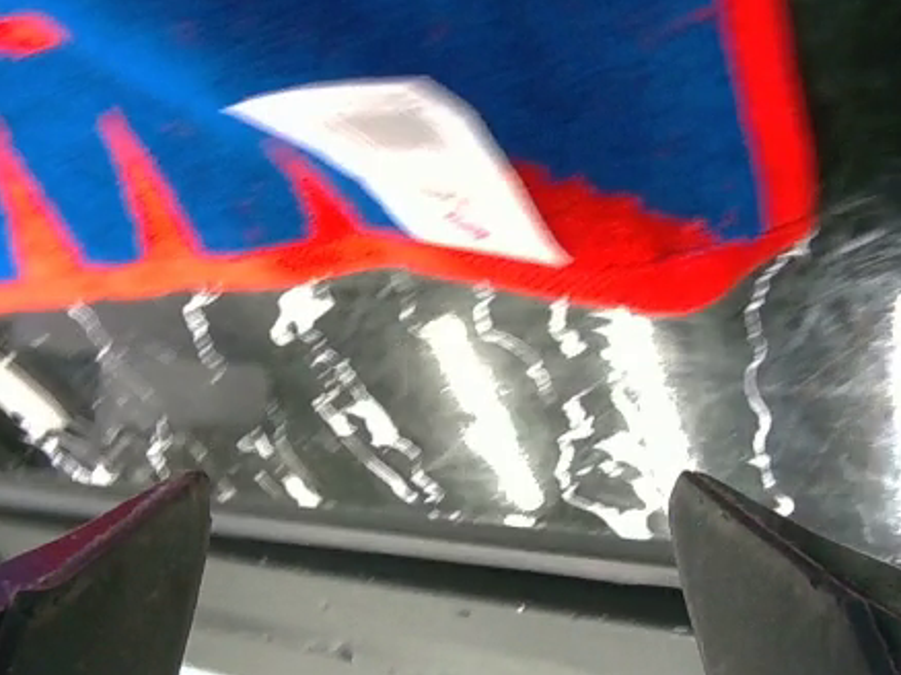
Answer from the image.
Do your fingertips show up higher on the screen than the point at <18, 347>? No.
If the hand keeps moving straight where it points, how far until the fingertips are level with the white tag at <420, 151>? 4.0 cm.
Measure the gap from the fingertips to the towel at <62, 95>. 11.1 cm.
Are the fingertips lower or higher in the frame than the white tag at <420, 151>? Lower.
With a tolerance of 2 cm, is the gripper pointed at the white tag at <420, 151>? No.
